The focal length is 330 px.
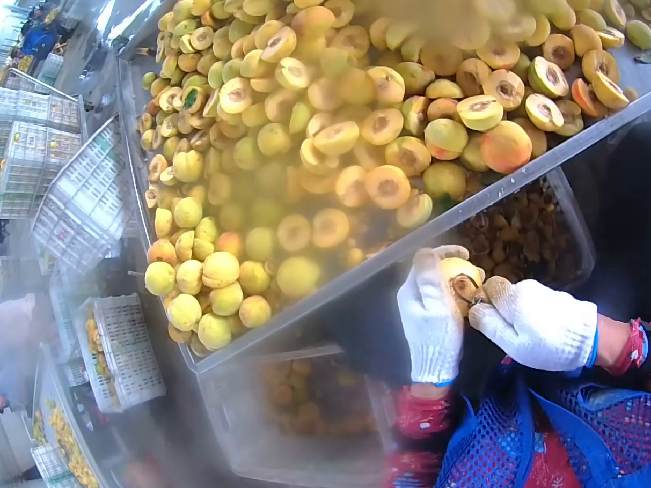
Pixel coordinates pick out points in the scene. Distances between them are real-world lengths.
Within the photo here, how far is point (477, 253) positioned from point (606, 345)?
387 mm

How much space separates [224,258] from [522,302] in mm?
458

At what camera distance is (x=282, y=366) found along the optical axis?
102.3 centimetres

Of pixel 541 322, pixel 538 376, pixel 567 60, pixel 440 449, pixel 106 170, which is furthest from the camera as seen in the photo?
pixel 106 170

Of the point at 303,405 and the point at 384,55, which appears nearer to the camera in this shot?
the point at 384,55

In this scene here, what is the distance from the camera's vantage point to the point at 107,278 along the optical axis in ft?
5.368

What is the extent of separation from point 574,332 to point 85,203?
1076 millimetres

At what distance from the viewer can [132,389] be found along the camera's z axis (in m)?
1.222

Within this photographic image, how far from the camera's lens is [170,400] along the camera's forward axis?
4.531 ft

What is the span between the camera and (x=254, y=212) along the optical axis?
0.589 m

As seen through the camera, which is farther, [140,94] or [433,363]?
[140,94]

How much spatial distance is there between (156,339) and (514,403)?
1549 mm

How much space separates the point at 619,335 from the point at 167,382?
166.5cm

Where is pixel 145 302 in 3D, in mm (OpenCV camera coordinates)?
(-889, 262, 1429)

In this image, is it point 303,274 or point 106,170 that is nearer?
point 303,274

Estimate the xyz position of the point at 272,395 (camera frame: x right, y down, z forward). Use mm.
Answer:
(-187, 501, 1010)

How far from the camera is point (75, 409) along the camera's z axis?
55.41 inches

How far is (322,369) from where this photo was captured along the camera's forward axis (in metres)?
0.982

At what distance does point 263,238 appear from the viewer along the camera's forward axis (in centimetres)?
56.1

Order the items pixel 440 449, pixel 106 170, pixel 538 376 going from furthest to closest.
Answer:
1. pixel 106 170
2. pixel 440 449
3. pixel 538 376

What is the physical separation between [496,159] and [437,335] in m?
0.243

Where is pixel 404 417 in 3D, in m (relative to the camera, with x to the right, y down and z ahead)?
(0.083, 0.188, 0.316)

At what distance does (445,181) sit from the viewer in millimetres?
417
